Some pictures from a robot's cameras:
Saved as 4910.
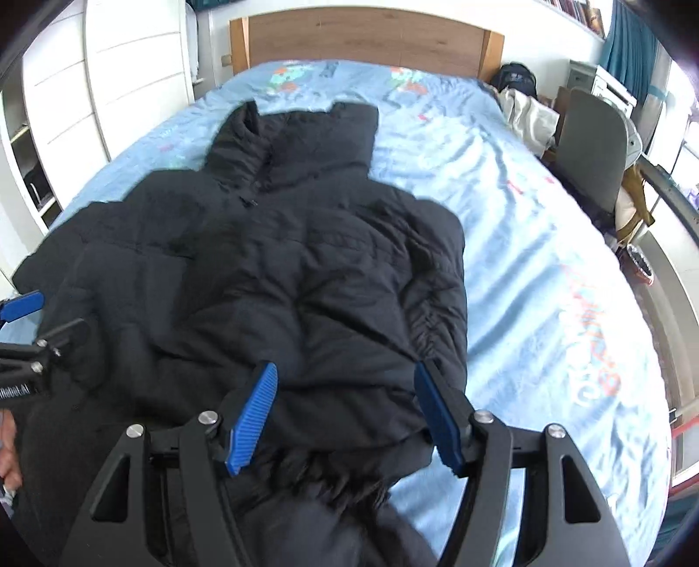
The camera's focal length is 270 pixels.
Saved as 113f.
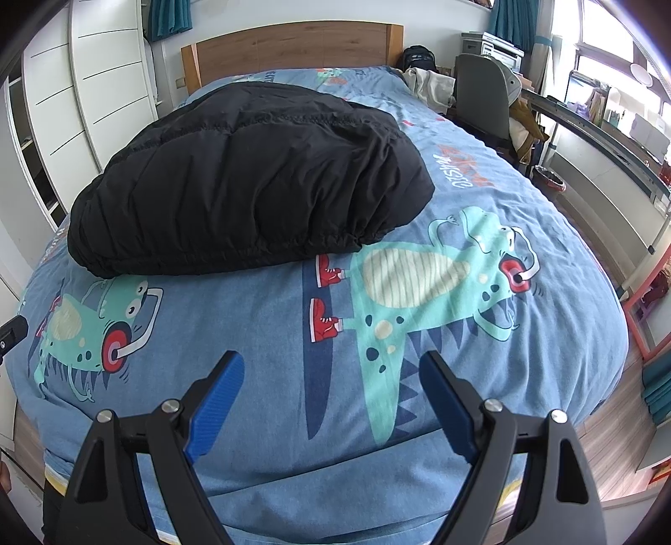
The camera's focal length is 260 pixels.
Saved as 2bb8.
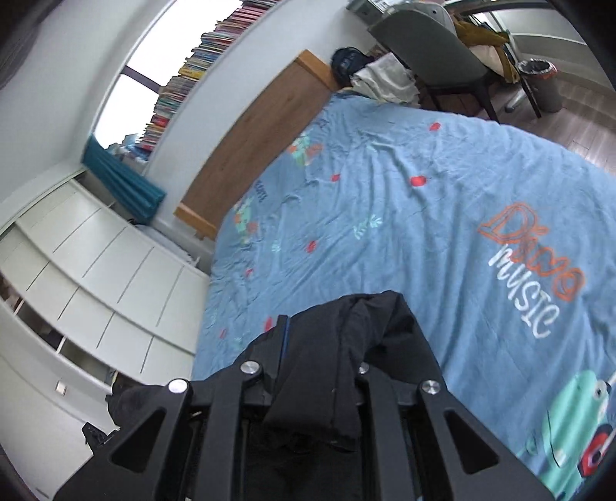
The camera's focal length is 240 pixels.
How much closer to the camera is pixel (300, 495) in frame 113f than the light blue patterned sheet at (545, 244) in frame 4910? 14.9 centimetres
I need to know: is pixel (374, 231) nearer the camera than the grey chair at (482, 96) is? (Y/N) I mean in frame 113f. Y
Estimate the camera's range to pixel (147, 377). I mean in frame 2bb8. about 100.1 centimetres
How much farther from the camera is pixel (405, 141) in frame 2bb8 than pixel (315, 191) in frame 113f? 37.3 centimetres
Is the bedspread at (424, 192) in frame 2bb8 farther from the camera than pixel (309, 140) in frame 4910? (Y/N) Y
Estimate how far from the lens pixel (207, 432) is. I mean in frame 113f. about 6.9 centimetres
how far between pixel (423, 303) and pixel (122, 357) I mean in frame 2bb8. about 143.6 centimetres
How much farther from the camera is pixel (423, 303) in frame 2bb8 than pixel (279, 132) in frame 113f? 8.7 centimetres
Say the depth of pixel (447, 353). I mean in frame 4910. about 15.8 centimetres
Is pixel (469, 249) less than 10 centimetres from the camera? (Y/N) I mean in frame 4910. N
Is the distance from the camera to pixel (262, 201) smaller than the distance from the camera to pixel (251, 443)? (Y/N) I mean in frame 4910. N
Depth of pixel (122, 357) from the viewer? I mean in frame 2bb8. about 94.8 centimetres
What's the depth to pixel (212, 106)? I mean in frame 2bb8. about 127.6 centimetres
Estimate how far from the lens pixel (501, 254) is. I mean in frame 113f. about 30.6 centimetres
